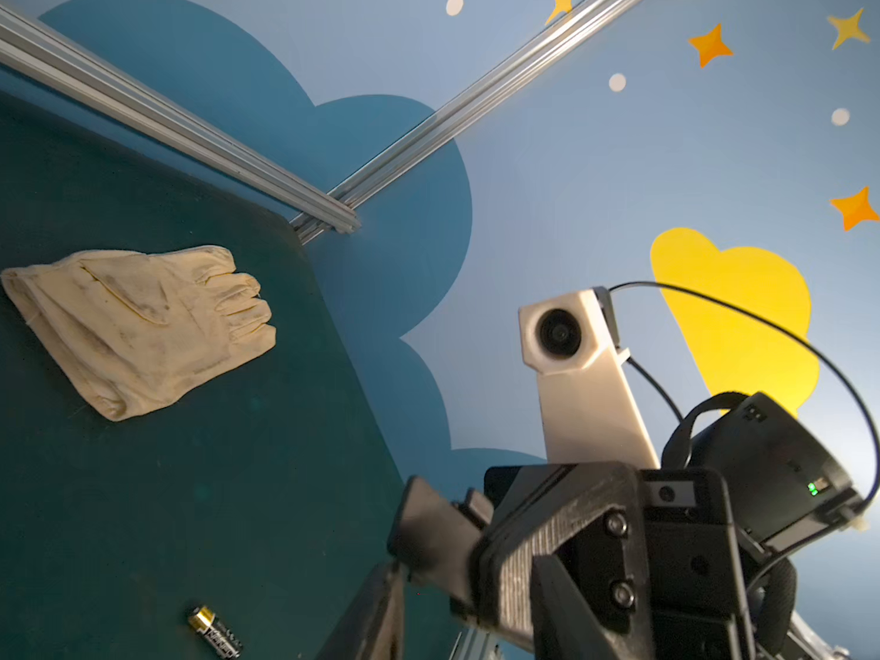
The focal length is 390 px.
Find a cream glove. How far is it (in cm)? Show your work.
Position in the image: (145, 325)
Edge pixels: (47, 349), (257, 293)
Span in pixels = √((257 - 47)² + (349 - 293)²) = 217 px
True span ≈ 20.5 cm
Depth = focal length × true span / span in pixels = 390 × 20.5 / 217 = 36.8 cm
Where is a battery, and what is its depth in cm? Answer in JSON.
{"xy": [204, 621], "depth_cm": 29.8}
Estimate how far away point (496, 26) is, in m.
0.508
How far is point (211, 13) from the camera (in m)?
0.355
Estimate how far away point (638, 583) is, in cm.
12.7
